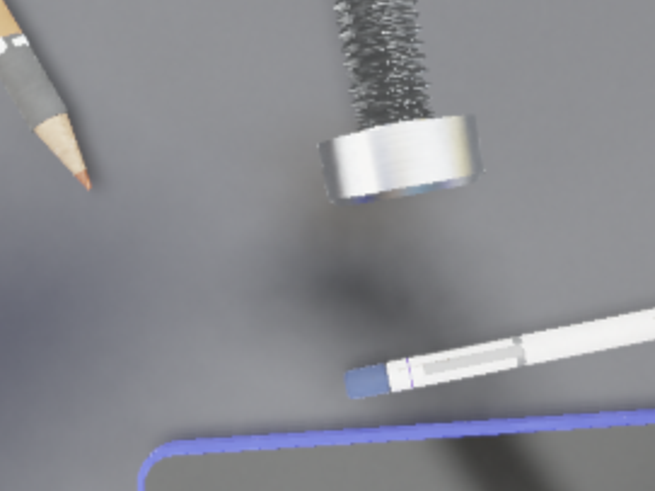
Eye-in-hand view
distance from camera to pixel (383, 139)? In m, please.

Approx. 0.200 m.

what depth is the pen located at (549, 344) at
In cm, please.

Approx. 23.2 cm.

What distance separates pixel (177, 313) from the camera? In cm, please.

Approx. 24.2 cm.

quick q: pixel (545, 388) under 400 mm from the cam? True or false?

True.

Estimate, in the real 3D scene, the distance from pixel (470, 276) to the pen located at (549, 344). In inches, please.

Approx. 1.1 in.

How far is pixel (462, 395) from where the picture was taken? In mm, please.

Approx. 241 mm.

